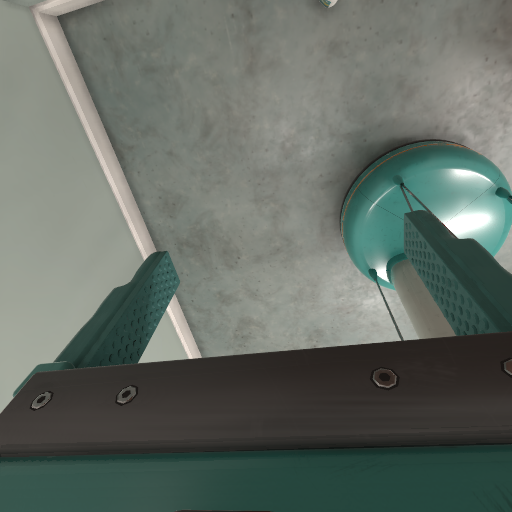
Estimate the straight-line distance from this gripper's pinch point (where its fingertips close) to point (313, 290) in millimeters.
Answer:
1343

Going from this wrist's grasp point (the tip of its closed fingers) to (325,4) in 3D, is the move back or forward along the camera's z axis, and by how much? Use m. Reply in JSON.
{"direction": "forward", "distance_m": 0.751}

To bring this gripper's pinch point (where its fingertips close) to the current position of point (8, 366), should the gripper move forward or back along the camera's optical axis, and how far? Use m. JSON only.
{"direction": "forward", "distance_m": 0.568}

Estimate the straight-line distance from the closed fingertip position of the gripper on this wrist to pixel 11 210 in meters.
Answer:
0.889

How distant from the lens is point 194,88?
1.084 m

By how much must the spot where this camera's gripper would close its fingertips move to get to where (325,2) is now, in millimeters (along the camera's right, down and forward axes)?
(183, -708, 732)

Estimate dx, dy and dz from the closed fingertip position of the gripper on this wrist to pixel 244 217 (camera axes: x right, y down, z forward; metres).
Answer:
(-0.060, -0.157, 1.156)

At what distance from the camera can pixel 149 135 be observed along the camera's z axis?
46.37 inches

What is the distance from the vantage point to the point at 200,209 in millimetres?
1309

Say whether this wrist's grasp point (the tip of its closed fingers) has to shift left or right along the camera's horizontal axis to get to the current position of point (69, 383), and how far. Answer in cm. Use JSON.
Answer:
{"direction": "left", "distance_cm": 5.4}

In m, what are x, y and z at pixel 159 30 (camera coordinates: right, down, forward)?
(-0.309, -0.722, 1.009)

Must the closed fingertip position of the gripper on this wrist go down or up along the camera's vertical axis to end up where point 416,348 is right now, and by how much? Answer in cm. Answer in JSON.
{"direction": "down", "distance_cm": 2.0}

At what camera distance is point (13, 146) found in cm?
81.3

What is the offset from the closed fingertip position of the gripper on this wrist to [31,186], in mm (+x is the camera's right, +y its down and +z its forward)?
(-616, -184, 696)

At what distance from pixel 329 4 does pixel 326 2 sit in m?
0.015

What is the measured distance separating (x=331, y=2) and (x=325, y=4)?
0.048 meters

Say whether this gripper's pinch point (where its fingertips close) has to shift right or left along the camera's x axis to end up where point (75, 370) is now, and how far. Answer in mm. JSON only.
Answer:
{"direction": "left", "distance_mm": 55}

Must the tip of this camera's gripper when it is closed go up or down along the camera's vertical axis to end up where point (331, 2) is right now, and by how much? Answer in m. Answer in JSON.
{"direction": "up", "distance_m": 0.692}
